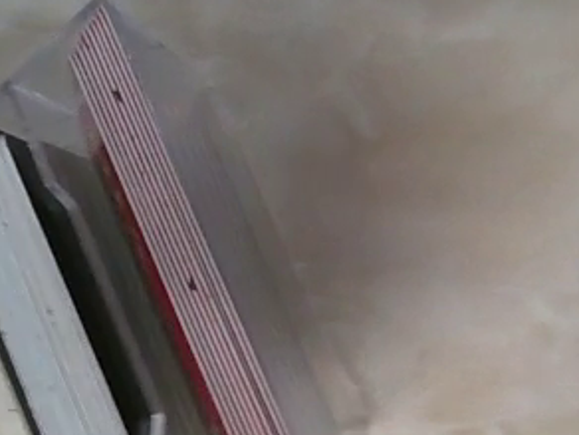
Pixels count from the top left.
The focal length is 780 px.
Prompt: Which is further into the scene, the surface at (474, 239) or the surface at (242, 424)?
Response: the surface at (474, 239)

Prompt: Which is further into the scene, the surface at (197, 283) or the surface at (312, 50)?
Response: the surface at (312, 50)

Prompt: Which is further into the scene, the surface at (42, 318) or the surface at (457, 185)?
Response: the surface at (457, 185)

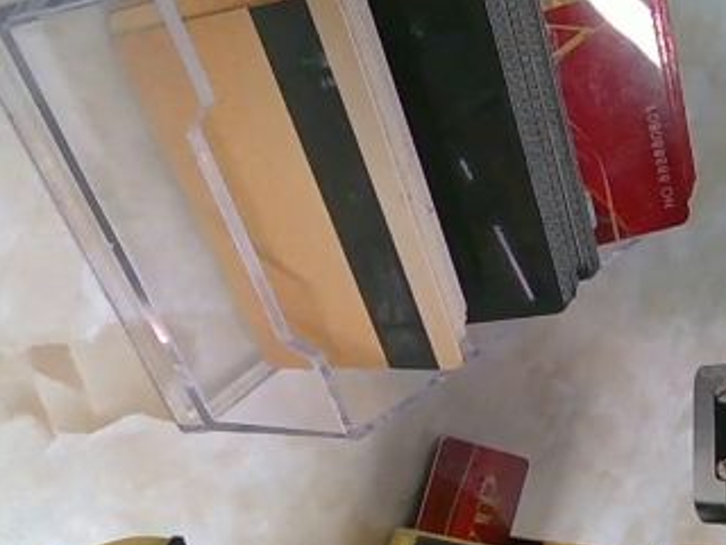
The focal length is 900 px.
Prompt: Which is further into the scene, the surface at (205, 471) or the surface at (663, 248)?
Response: the surface at (663, 248)

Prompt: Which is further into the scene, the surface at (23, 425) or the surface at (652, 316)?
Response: the surface at (652, 316)

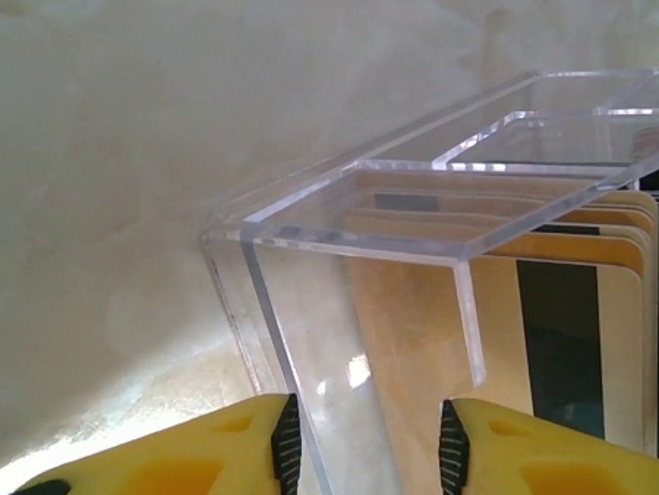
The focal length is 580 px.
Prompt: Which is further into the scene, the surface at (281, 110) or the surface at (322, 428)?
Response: the surface at (322, 428)

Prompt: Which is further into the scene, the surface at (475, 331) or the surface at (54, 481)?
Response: the surface at (475, 331)

